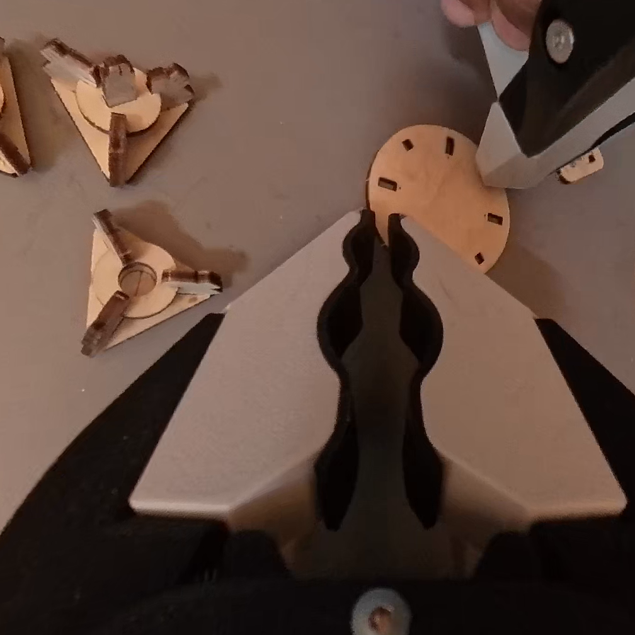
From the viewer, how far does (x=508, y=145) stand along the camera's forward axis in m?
0.107

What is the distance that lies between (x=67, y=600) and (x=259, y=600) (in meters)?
0.022

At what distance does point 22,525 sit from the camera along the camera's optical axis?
0.232ft

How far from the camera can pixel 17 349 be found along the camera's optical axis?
0.122 metres

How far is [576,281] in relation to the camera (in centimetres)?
17.5

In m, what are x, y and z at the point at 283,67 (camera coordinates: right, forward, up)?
(-0.009, 0.148, 0.075)

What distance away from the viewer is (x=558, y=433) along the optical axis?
0.071m

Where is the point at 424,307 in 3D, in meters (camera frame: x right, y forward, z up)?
(0.023, 0.102, 0.002)

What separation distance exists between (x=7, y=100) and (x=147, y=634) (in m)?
0.117

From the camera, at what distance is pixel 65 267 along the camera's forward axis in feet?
0.413

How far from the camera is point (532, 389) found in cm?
7.8

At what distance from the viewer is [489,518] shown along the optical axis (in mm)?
68

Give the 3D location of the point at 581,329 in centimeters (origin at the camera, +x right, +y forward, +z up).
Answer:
(9.7, 17.3, -0.4)

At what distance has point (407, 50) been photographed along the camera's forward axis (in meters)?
0.162
